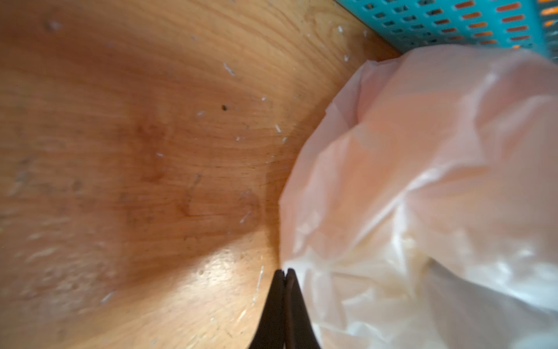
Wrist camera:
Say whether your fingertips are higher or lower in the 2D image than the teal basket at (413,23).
Lower.
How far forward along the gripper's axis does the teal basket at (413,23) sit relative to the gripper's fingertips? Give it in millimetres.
86 mm.
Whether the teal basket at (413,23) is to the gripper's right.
Yes.
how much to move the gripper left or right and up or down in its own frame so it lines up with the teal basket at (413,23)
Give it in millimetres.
Right by 84 mm and up by 109 mm.
